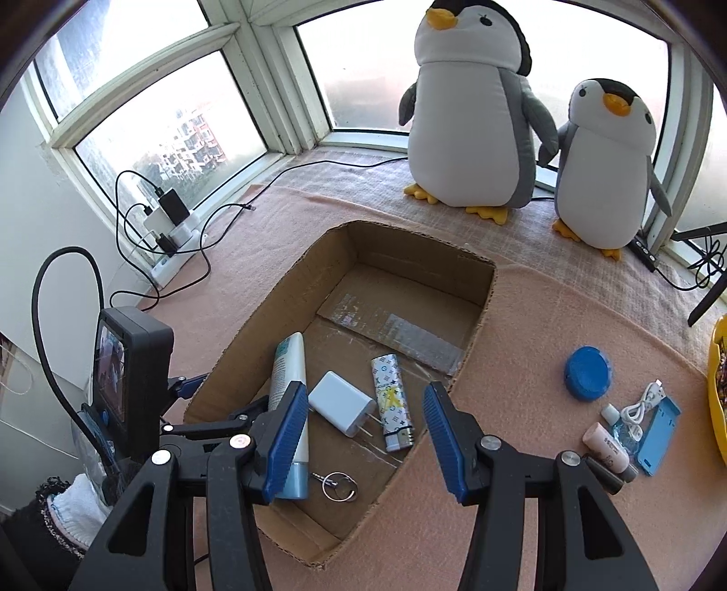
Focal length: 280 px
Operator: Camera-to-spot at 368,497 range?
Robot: 18.4 cm
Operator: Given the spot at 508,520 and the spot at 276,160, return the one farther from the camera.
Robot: The spot at 276,160
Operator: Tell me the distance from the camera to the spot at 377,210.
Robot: 37.0 cm
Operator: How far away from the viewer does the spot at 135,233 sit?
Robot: 36.0 cm
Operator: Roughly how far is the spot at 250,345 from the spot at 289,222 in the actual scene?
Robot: 23.9 cm
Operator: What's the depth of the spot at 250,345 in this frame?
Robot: 24.0 cm
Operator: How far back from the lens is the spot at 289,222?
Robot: 40.7 cm
